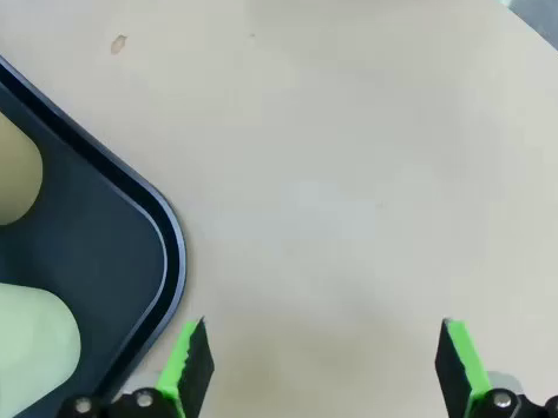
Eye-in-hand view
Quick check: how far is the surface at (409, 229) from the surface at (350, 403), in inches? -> Approximately 4.6 inches.
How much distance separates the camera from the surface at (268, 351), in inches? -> Approximately 9.6 inches.
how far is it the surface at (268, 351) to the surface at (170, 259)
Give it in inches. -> Approximately 3.2 inches.
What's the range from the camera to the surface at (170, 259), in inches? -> Approximately 9.8 inches.
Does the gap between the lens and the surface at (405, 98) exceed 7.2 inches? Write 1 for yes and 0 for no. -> 1
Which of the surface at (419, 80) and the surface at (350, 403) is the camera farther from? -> The surface at (419, 80).
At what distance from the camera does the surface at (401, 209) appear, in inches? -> Approximately 10.4 inches.
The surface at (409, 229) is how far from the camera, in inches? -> Approximately 10.3 inches.
